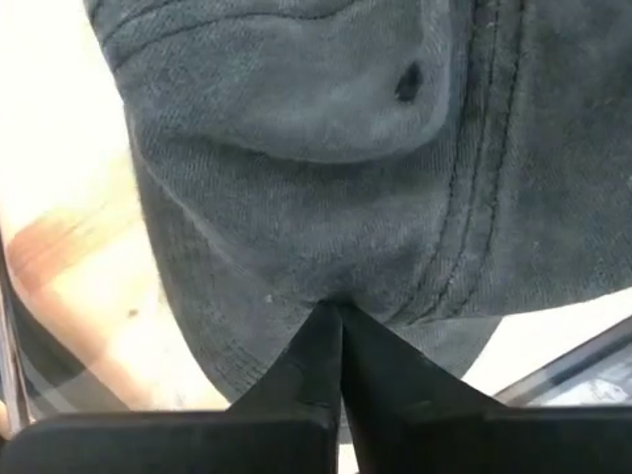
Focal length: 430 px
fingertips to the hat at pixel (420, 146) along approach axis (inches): 0.7
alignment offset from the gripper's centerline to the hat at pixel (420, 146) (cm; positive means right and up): +2.4, +4.0
